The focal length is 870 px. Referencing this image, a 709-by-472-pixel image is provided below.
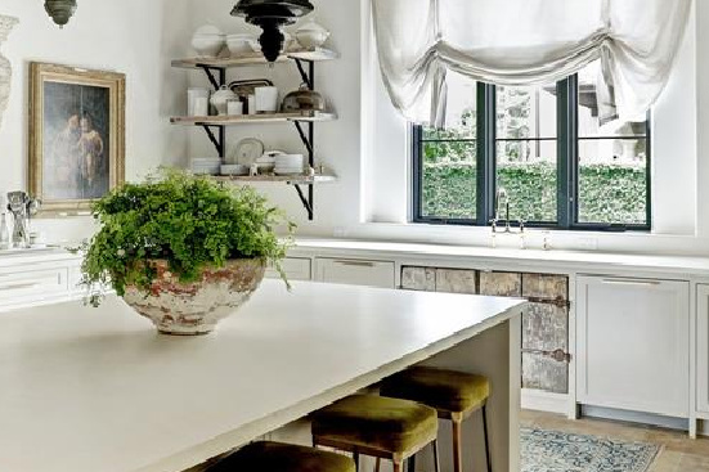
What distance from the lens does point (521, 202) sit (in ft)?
18.7

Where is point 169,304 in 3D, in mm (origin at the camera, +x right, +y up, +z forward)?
(-496, -180, 2300)

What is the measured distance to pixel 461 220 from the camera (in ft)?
19.2

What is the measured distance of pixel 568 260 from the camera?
4.84m

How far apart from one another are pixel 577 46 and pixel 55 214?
3.36 meters

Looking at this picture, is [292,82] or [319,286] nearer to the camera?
[319,286]

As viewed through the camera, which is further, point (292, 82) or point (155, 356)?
point (292, 82)

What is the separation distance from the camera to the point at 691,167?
512 centimetres

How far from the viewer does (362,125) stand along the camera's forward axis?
19.6ft

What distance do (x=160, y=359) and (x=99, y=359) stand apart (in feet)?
0.49

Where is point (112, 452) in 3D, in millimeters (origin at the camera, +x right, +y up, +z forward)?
(-403, -357, 1443)

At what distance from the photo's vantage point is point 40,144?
5.22 m

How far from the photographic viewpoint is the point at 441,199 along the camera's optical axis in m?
5.94

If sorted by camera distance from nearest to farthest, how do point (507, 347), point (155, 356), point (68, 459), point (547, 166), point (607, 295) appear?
point (68, 459)
point (155, 356)
point (507, 347)
point (607, 295)
point (547, 166)

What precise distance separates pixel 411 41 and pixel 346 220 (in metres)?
1.29

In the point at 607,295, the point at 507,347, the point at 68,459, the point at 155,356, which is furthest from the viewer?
the point at 607,295

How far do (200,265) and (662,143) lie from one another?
146 inches

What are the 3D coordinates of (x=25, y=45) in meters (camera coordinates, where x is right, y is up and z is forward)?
(-2.03, 1.17, 5.11)

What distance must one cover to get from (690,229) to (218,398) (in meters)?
4.00

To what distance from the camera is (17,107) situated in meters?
5.09

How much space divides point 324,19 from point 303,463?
4.33 m

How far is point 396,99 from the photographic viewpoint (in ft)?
19.2

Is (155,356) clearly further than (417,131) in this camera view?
No
